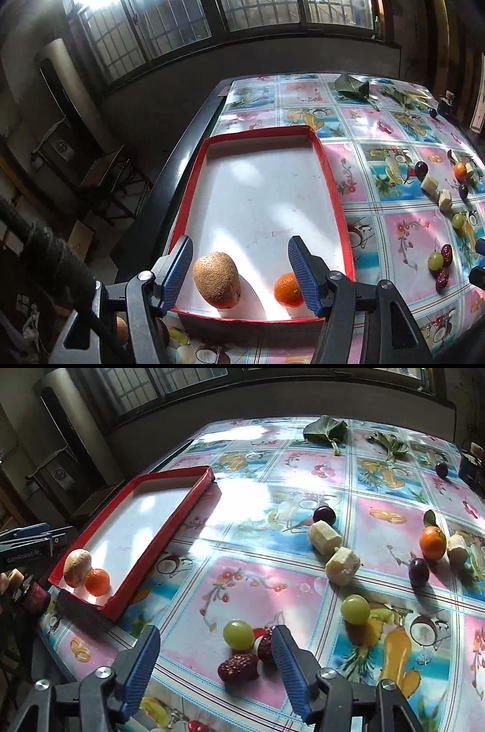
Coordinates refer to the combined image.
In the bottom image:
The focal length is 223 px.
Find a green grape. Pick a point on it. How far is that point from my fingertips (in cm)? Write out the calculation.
Where the fingertips would meet: pixel (216, 634), depth ≈ 12.9 cm
Green grape: pixel (237, 633), depth ≈ 17.0 cm
Ahead = object depth - fingertip depth = 17.0 - 12.9 = 4.1 cm
Right of the fingertips ≈ 1.7 cm
Down from the fingertips ≈ 1.1 cm
Total distance = √(ahead² + right² + down²) = √(4.1² + 1.7² + 1.1²) = 4.6 cm
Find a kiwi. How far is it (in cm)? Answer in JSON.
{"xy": [76, 566], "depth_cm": 28.9}
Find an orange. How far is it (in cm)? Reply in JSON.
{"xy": [98, 582], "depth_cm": 25.6}
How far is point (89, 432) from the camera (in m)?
1.425
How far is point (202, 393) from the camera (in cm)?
111.5
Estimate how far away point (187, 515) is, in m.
0.334
